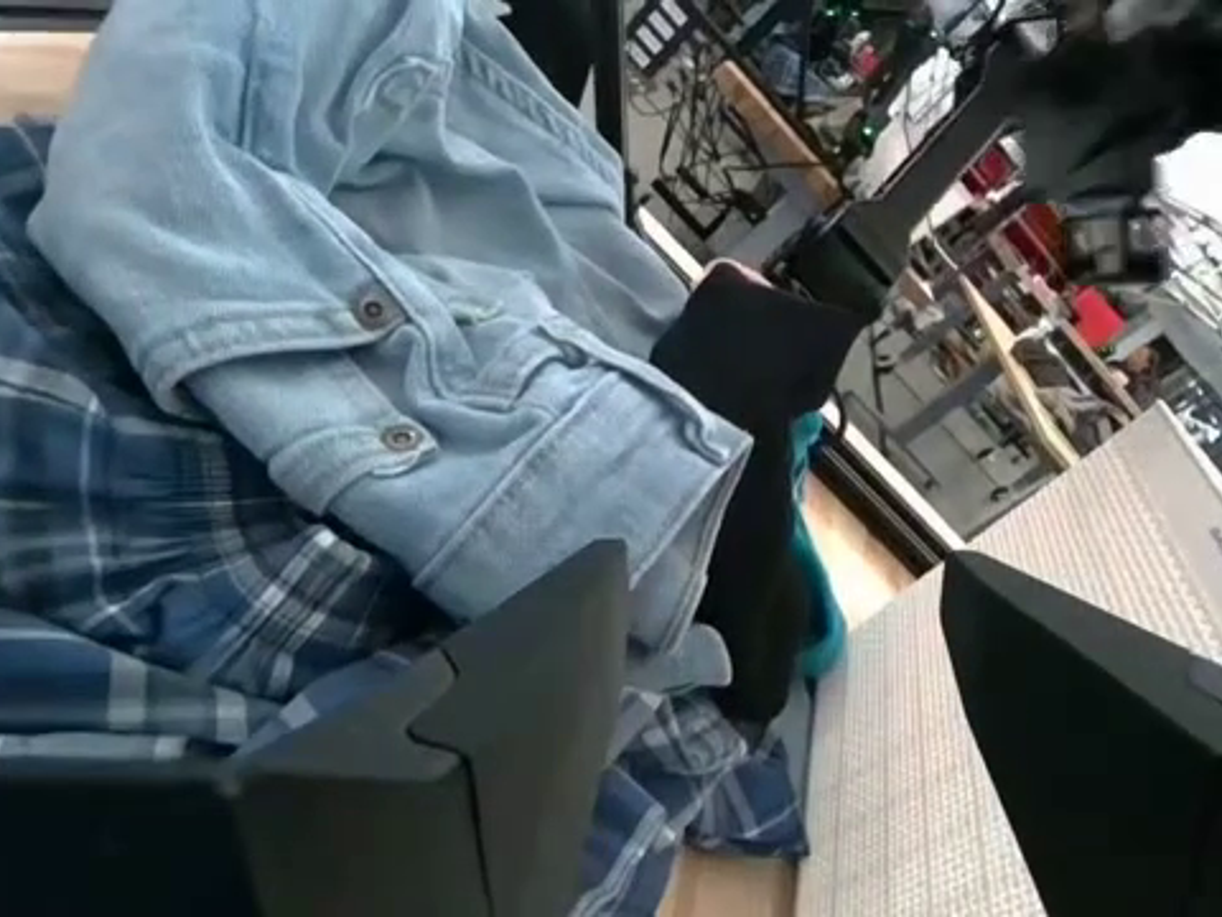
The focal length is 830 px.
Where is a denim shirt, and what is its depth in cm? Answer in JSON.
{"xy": [357, 263], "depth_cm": 20.6}
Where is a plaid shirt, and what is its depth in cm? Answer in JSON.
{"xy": [136, 615], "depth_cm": 16.8}
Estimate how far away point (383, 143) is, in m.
0.26
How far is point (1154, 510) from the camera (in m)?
0.32
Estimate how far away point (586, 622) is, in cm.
8.9
